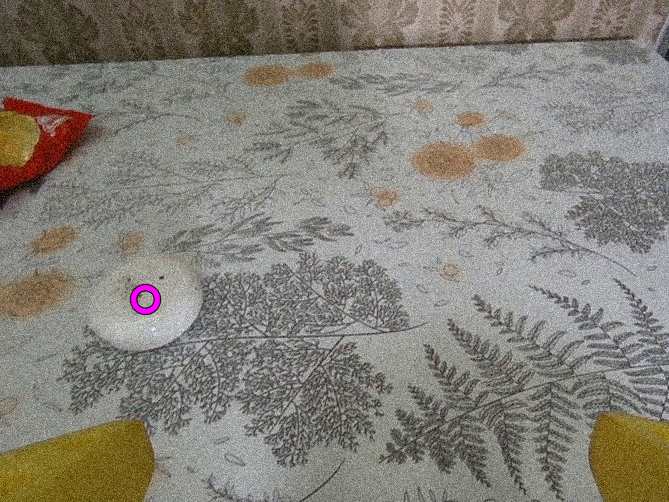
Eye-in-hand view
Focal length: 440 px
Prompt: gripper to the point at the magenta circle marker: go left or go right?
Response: left

